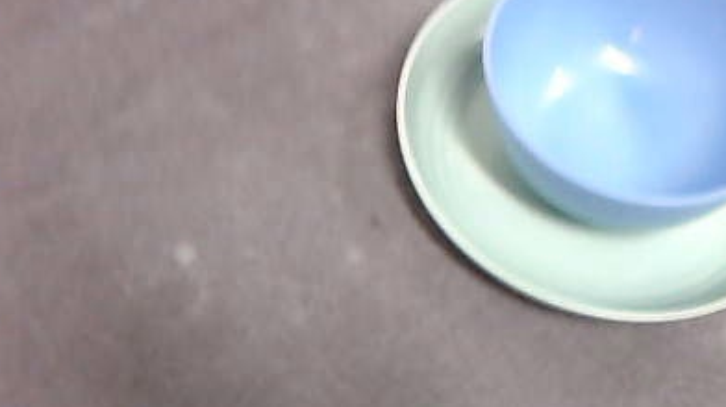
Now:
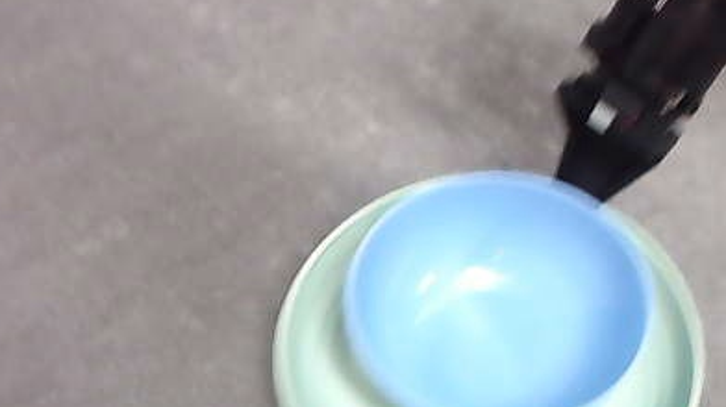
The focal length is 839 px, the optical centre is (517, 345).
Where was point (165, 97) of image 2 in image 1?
out of view
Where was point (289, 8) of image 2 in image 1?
out of view
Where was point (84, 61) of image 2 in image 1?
out of view
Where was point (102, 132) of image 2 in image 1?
out of view
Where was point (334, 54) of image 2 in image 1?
out of view
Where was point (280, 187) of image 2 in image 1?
out of view
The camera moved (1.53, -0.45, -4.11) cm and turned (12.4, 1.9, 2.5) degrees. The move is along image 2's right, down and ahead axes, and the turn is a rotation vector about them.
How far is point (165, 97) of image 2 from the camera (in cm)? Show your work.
In image 1: out of view, so can't triangulate
Estimated depth ≈ 53.9 cm
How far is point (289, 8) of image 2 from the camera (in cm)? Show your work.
In image 1: out of view, so can't triangulate
Estimated depth ≈ 61.5 cm
